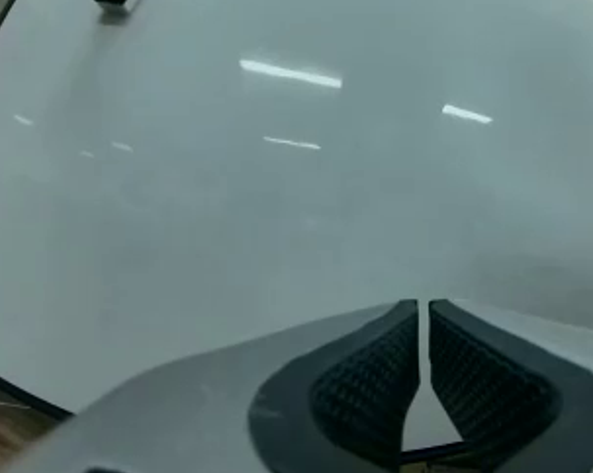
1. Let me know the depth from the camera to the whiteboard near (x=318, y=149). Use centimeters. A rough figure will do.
Approx. 40 centimeters
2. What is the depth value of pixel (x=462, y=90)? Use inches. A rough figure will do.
Approx. 14 inches
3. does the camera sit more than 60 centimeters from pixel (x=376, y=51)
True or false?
False
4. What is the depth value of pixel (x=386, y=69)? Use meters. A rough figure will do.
Approx. 0.38 meters
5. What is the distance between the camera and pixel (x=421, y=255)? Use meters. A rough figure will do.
Approx. 0.39 meters
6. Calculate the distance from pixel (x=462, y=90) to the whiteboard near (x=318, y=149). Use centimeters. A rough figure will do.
Approx. 25 centimeters
